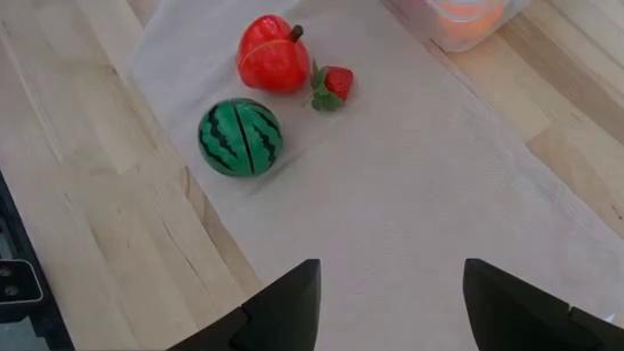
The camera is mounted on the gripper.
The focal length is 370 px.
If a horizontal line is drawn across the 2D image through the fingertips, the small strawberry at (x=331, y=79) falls above it.
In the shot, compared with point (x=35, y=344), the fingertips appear higher.
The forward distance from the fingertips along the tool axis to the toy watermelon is 17.4 cm.
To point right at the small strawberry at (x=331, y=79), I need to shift 3.6 cm to the left and 4.8 cm up.
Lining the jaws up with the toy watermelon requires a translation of 9.9 cm to the left and 1.3 cm up.
